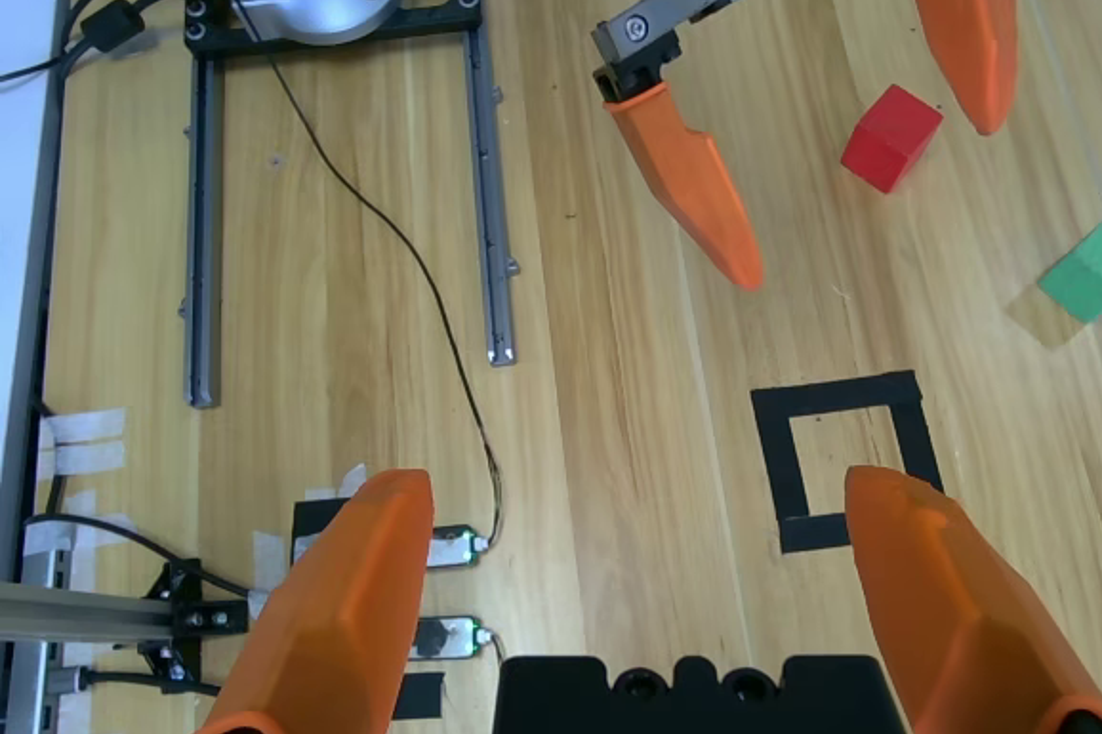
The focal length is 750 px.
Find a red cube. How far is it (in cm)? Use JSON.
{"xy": [897, 130], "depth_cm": 46.2}
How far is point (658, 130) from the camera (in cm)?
20.1
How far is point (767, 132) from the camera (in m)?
0.510
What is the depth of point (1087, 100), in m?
0.512
